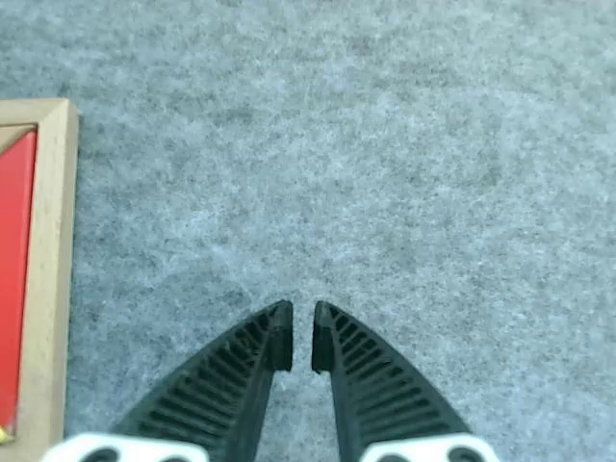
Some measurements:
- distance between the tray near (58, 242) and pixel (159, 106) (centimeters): 6
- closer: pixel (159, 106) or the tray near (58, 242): tray near (58, 242)
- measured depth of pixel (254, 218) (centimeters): 15
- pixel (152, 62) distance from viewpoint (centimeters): 17
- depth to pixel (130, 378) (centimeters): 14
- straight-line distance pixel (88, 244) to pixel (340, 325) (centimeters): 9
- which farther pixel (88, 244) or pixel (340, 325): pixel (88, 244)
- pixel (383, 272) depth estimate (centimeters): 15
